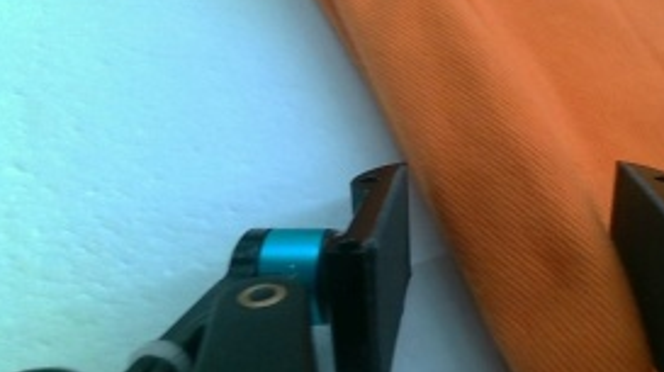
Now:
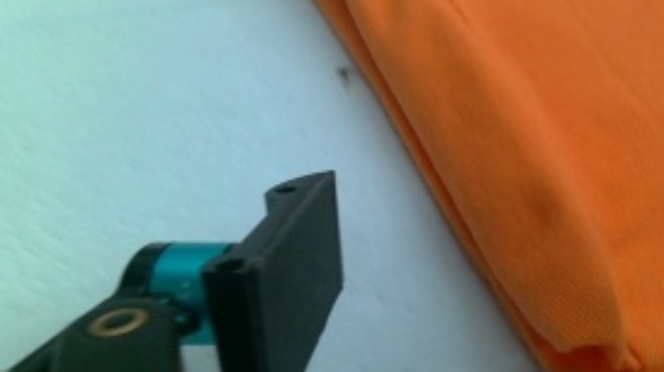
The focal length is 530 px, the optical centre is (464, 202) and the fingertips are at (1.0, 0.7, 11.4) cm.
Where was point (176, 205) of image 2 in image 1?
[248, 193]
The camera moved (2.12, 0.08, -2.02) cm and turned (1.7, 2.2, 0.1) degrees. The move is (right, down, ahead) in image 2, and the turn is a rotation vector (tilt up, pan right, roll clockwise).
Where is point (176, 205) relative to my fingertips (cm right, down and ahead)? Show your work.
Same point in image 1: (248, 193)
Lens distortion: small
Without the rotation = (248, 193) rotated by (-1.7, -2.2, -0.1) degrees = (224, 209)
Parallax in x = 224 - 176 = 48 px
Pixels from centre = 224 - 464 = -240 px
Depth = (focal length * move right - pixels from centre * move ahead) / parallax = (530 * 2.12 - (-240) * (-2.02)) / 48 = (1123.6 - 484.8) / 48 = 638.8 / 48 = 13.3 cm
Right of the camera = (x - centre x) * depth / focal length = (176 - 464) * 13.3 / 530 = -7.2 cm
Down from the camera = (y - centre y) * depth / focal length = (205 - 202) * 13.3 / 530 = 0.1 cm
From the fingertips = (right, down, depth) - fingertips = (-7.2, 0.1, 13.3) - (1.0, 0.7, 11.4) = (-8.2, -0.6, 1.9) cm
Between the fingers? no
